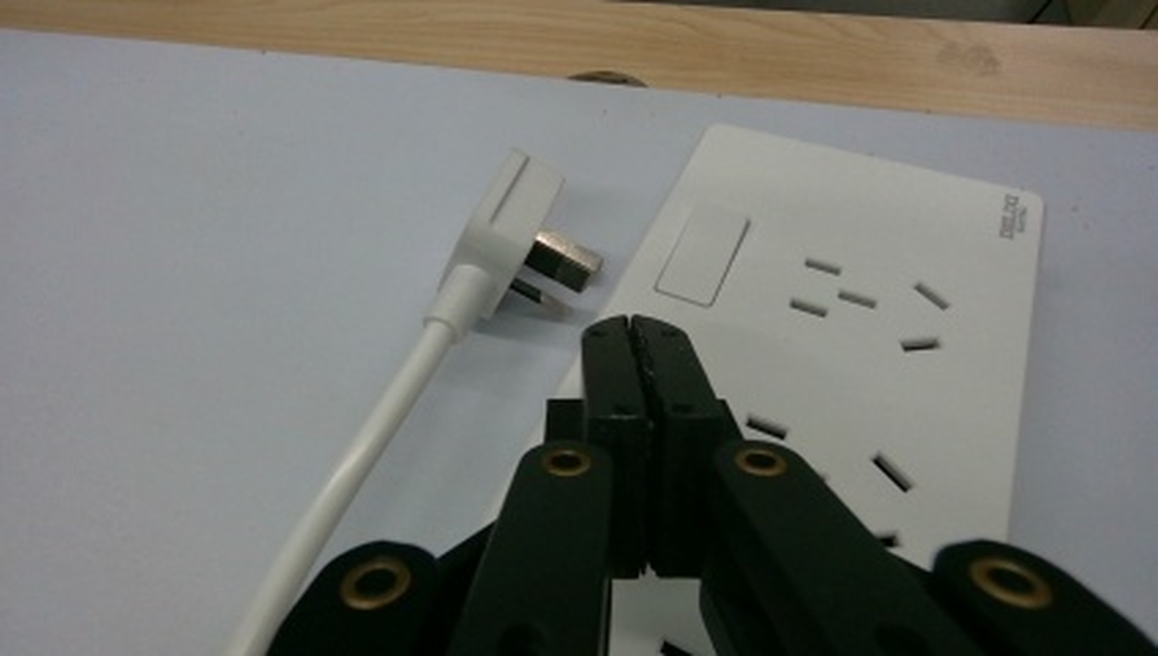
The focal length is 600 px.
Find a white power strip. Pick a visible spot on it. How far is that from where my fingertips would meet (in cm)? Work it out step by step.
Where the fingertips would meet: pixel (624, 362), depth: about 11.2 cm
White power strip: pixel (837, 266), depth: about 13.7 cm
Forward = object depth - fingertip depth = 13.7 - 11.2 = 2.5 cm
Right of the fingertips: about 5.1 cm
Down from the fingertips: about -2.1 cm
Straight-line distance = sqrt(forward^2 + right^2 + down^2) = sqrt(2.5^2 + 5.1^2 + (-2.1)^2) = 6.1 cm
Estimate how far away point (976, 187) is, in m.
0.15
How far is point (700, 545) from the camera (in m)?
0.07
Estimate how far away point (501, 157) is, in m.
0.21
